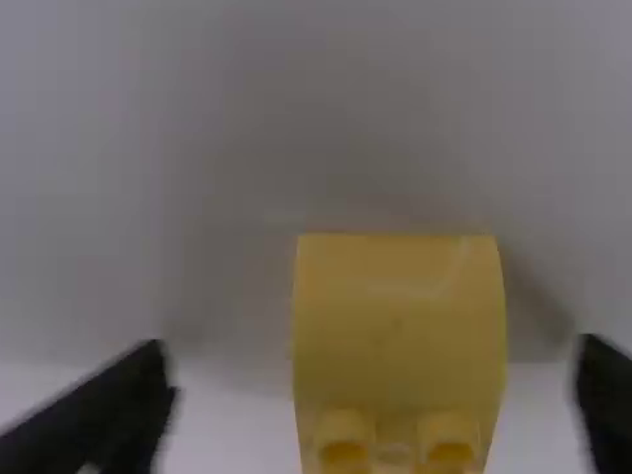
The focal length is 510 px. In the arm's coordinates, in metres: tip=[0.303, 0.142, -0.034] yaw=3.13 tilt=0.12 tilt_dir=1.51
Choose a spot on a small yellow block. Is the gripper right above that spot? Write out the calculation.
Small yellow block: at (400, 321)
Spot straight below the gripper: (373, 365)
Error right in the image ~ 0.005 m
Error up in the image ~ 0.022 m
Image right, in the arm's axes = (cos(yaw), sin(yaw)) = (cos(3.13), sin(3.13)) = (-1.000, 0.012)
Image up, in the arm's axes = (-sin(yaw), cos(yaw)) = (-0.012, -1.000)
Move = error right * image right + error up * image up = 0.005 * (-1.000, 0.012) + 0.022 * (-0.012, -1.000) = (-0.005, -0.022) m
Target = tip + move = (0.303, 0.142) + (-0.005, -0.022) = (0.298, 0.120) m
Length of the move = sqrt((-0.005)**2 + (-0.022)**2) = 0.023 m
Lined up (within 0.02 m)? 0.023 >= 0.02, so no
